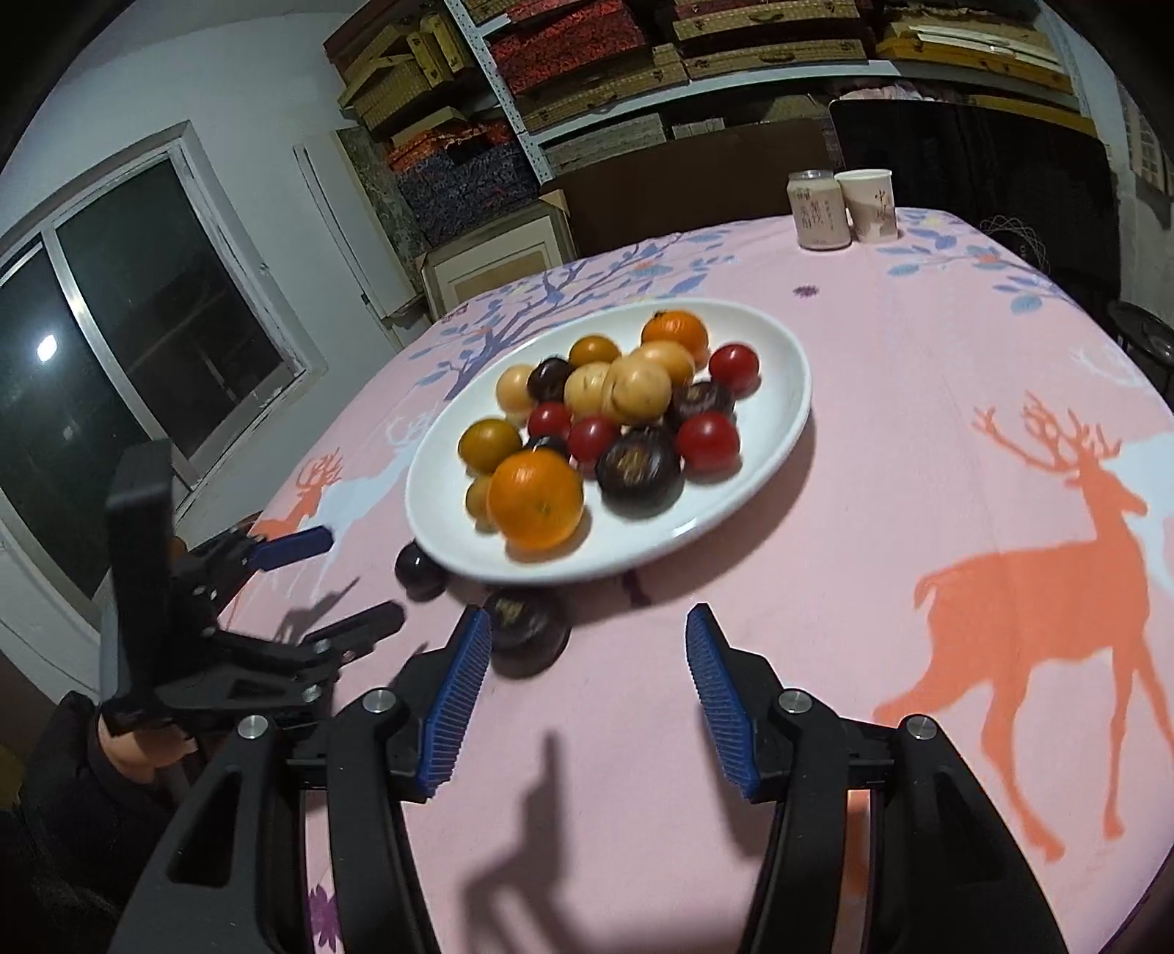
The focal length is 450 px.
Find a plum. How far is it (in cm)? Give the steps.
Location: (420, 569)
Edge pixels: (397, 555), (440, 595)
Size in the image = sqrt((440 - 397)^2 + (595 - 555)^2) = 59 px
Actual size: about 3.3 cm
Distance = focal length * actual size / size in the image = 450 * 3.3 / 59 = 25.2 cm
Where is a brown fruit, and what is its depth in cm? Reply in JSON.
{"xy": [521, 618], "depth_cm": 18.6}
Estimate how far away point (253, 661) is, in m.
0.140
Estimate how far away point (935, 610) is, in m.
0.133
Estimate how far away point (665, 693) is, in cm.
16.0
